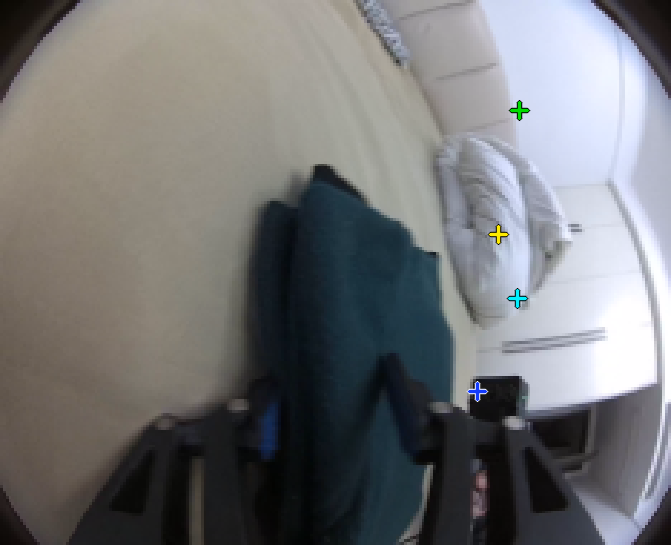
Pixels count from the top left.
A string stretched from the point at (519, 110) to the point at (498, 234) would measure 1554 millimeters.
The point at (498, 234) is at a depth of 535 millimeters.
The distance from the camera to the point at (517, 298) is 652 millimeters.
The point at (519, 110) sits 1132 millimeters from the camera.
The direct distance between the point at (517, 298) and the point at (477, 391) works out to 502 millimeters.
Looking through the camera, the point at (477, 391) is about 314 millimeters away.
